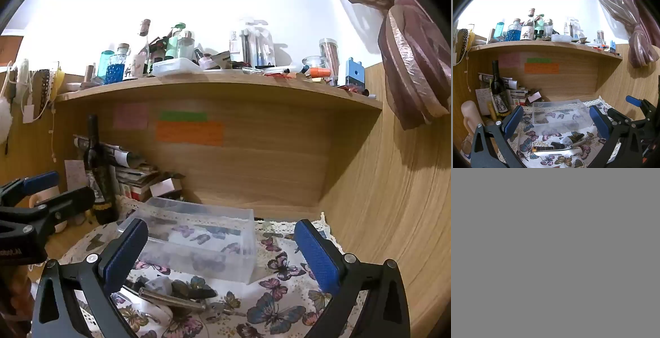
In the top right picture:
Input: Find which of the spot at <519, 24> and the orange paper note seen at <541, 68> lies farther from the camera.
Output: the orange paper note seen at <541, 68>
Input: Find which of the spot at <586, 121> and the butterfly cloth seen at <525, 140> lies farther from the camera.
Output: the spot at <586, 121>
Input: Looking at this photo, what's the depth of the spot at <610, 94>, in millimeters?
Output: 432 mm
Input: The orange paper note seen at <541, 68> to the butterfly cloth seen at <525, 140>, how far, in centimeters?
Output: 38.4 cm
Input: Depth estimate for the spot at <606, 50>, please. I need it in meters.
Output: 0.301 m
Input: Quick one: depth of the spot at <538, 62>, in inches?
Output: 17.4 in
